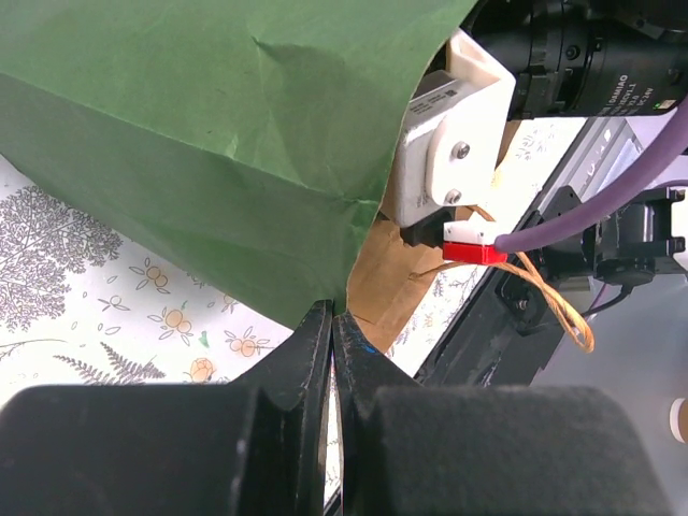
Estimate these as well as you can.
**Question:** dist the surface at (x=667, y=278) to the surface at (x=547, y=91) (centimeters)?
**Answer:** I'd say 62.4 cm.

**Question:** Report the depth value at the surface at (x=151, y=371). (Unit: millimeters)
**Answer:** Roughly 299 mm from the viewpoint.

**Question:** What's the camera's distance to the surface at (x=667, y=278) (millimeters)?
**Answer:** Somewhere near 643 mm.

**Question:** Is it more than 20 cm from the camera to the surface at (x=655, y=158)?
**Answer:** no

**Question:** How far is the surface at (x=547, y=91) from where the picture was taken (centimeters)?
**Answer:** 18.8 cm, roughly.

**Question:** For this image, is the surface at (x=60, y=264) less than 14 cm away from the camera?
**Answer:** no

